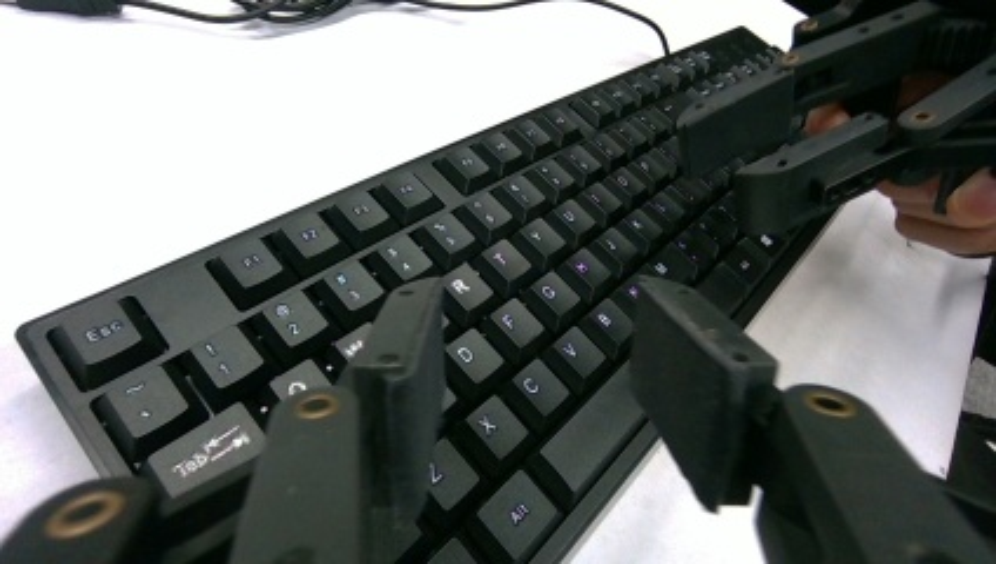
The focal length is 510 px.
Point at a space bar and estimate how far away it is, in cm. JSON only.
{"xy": [576, 457], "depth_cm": 14.2}
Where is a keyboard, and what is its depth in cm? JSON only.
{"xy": [548, 210], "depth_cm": 19.7}
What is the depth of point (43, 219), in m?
0.157
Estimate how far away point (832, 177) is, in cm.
14.5
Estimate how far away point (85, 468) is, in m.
0.124
